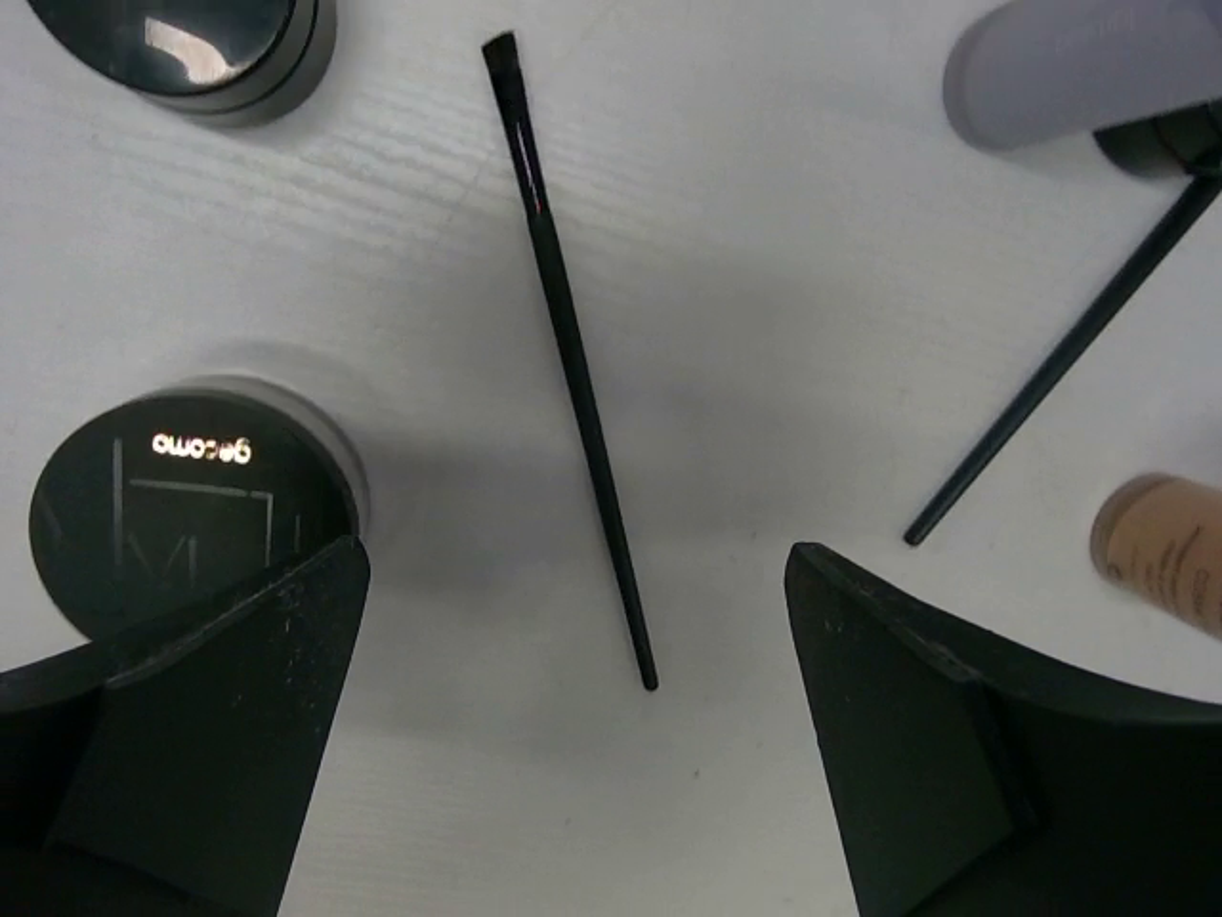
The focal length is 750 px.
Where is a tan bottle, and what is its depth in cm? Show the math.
Pixel: (1156, 539)
Endpoints: (1156, 474), (1156, 604)
Size in the image = 604 - 474 = 130 px
True size: about 3.6 cm
Distance = focal length * true size / size in the image = 750 * 3.6 / 130 = 20.8 cm
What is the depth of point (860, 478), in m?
0.20
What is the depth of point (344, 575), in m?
0.14
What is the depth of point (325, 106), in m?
0.15
